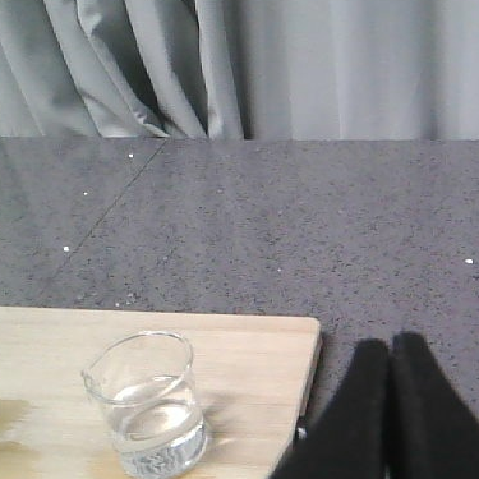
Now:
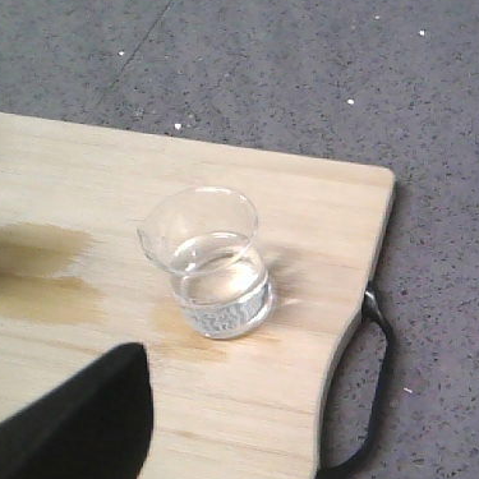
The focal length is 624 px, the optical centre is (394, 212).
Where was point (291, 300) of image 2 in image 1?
[225, 440]
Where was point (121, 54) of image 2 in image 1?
[66, 249]
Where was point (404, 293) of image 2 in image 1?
hidden
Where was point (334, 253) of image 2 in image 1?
[266, 394]
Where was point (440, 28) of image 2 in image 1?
[355, 207]
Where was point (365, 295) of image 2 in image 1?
[297, 429]
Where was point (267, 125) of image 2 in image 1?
[203, 296]
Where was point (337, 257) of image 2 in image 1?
[269, 397]
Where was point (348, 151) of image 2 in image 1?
[278, 310]
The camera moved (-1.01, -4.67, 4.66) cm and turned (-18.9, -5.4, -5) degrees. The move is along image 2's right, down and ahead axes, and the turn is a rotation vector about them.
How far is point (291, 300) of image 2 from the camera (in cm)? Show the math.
Match in image 1: (225, 440)
Lens distortion: small
Corrected for the turn = (225, 440) rotated by (18.9, 5.4, 5) degrees = (286, 211)
Parallax in y = 211 - 300 = -89 px
Pixels from centre = 211 - 212 = -1 px
Depth = (focal length * move down - pixels from centre * move ahead) / parallax = (624 * (-4.67) - (-1) * 4.66) / (-89) = (-2914.08 - (-4.66)) / (-89) = -2909.42 / (-89) = 32.7 cm
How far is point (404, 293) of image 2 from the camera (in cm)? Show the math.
Match in image 1: hidden, so can't triangulate
Depth by eye ~ 34.4 cm
